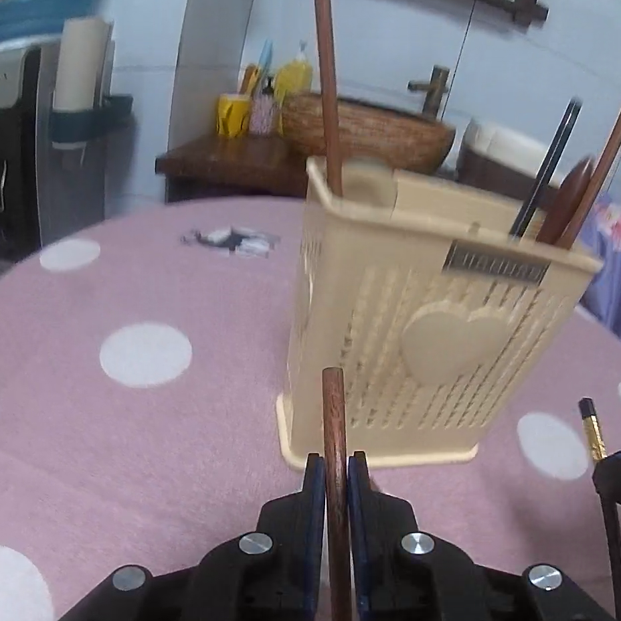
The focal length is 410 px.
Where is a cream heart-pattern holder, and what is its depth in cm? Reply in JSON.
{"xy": [437, 340], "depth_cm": 18.0}
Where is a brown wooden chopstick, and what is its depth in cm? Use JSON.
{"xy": [334, 407], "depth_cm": 13.5}
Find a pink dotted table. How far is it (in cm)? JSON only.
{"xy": [69, 447], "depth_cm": 20.2}
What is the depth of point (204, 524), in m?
0.19
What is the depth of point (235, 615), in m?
0.06
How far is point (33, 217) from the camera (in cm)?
56.6
